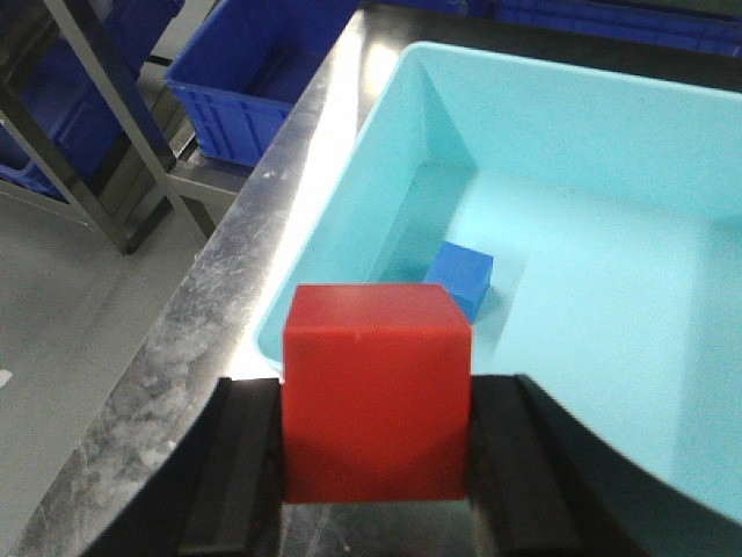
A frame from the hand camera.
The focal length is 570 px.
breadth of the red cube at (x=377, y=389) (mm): 34
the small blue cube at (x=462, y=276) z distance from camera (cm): 35.1
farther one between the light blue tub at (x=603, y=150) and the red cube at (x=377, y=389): light blue tub
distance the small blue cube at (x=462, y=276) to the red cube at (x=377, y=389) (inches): 10.1
